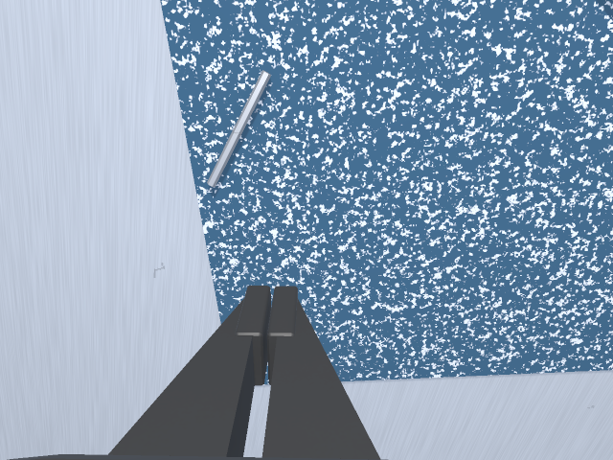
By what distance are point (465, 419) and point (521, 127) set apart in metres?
0.14

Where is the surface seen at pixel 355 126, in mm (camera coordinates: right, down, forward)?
(17, -37, 145)

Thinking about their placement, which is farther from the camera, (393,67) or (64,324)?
(64,324)

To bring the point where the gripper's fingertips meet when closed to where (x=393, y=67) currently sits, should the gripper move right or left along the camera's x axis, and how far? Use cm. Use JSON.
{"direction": "right", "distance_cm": 3.9}

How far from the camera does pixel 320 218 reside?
15.8 cm

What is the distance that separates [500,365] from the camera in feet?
0.60

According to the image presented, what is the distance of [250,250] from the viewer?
164 mm

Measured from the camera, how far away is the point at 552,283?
0.17 metres

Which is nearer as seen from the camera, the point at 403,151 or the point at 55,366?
the point at 403,151

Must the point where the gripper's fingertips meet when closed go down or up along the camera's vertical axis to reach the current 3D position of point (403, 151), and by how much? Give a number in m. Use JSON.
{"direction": "up", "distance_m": 0.051}

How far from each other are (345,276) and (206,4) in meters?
0.11

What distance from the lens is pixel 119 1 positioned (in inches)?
5.23

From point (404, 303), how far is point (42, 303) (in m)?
0.16

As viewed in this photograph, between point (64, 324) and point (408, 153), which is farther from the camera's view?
point (64, 324)

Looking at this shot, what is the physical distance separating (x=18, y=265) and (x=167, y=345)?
2.74 inches

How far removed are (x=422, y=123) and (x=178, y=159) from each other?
0.293ft

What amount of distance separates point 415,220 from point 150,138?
0.339ft

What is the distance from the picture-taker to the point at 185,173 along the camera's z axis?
0.15 meters

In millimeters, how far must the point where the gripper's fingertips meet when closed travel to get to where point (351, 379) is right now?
87

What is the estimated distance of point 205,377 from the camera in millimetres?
85

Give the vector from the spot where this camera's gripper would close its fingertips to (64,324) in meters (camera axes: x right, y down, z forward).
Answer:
(-0.097, 0.019, 0.061)

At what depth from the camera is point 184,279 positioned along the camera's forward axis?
0.17 metres

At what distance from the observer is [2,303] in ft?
0.59

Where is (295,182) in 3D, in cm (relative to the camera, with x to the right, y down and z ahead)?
(-0.4, -1.8, 15.3)

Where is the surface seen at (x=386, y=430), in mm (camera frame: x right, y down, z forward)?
(39, 98, 201)
